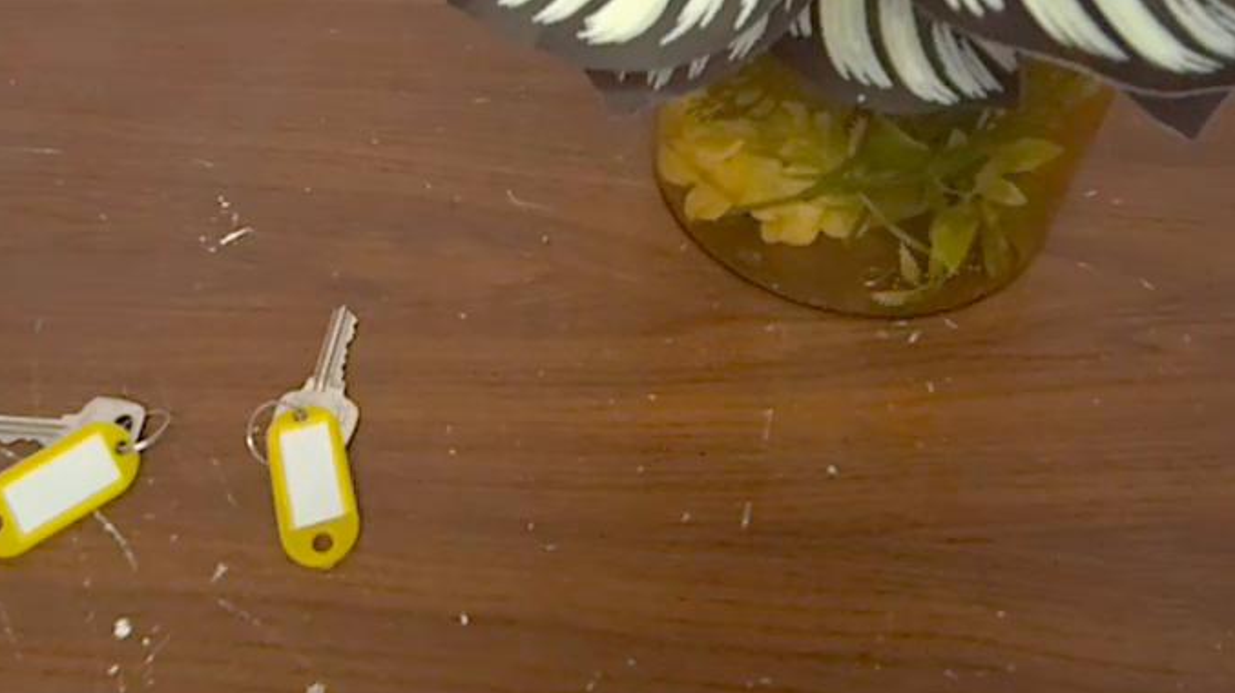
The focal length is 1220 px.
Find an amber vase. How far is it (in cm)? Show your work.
Location: (869, 214)
Opposite edges: (660, 185), (1068, 193)
Size in pixels = √((1068 − 660)² + (193 − 185)²) = 408 px
Actual size ≈ 13.0 cm
Distance from the camera = focal length × actual size / size in pixels = 1220 × 13.0 / 408 = 38.9 cm
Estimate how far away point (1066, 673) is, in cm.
32.8
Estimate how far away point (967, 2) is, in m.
0.19
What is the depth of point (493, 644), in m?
0.34
